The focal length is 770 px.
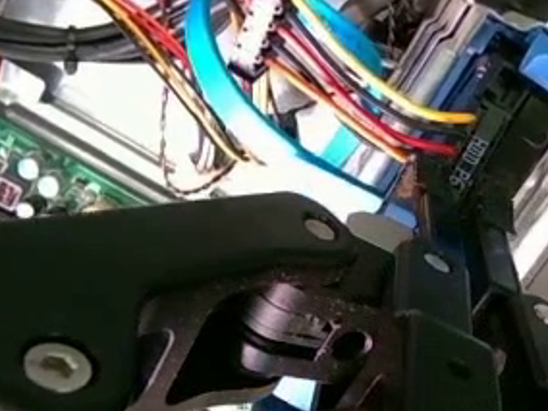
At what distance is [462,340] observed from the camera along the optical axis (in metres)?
0.096

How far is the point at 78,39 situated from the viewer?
0.268 m

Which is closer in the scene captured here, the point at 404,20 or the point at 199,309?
the point at 199,309

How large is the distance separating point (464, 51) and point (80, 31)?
0.146 metres

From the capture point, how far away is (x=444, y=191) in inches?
6.06

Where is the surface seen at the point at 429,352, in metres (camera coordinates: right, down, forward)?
(0.019, 0.018, 0.090)

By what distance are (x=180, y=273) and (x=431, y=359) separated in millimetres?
31

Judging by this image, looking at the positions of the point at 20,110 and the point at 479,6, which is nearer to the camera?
the point at 479,6

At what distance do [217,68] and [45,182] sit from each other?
18.3 centimetres

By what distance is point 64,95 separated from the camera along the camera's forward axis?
332 millimetres

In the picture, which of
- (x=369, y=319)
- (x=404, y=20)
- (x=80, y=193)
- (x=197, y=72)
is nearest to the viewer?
(x=369, y=319)

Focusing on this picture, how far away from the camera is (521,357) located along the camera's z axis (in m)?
0.109

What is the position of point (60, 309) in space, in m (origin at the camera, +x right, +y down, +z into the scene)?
(-0.020, 0.010, 0.078)

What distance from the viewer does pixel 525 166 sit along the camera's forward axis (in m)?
0.163

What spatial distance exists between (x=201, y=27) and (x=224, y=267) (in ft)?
0.269

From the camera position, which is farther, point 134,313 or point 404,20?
point 404,20

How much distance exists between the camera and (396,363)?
0.091 meters

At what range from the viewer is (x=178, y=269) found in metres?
0.091

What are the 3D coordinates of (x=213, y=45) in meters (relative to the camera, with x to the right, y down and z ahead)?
(-0.012, -0.032, 0.162)

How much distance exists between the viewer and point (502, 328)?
11.9cm

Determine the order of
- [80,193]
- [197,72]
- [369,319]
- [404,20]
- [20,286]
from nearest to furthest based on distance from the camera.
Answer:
[20,286] < [369,319] < [197,72] < [404,20] < [80,193]

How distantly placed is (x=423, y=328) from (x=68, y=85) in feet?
0.867

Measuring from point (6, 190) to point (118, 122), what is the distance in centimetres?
5.1
